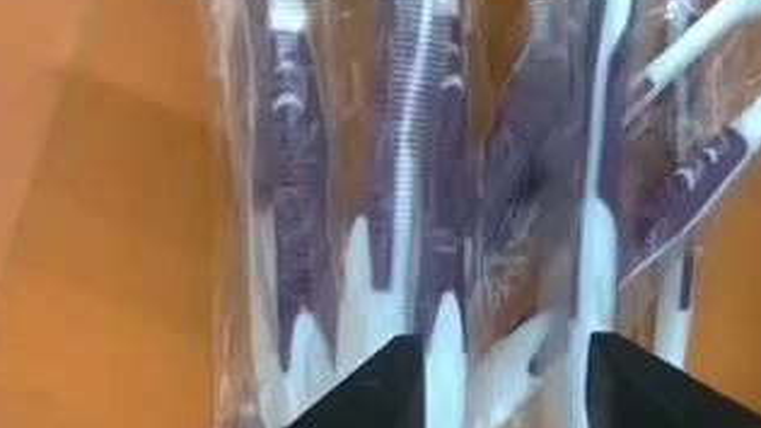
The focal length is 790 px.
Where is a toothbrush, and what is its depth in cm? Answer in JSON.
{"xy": [407, 250], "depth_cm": 12.4}
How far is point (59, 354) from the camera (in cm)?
17.3
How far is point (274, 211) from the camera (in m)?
0.137
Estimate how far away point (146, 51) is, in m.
0.157
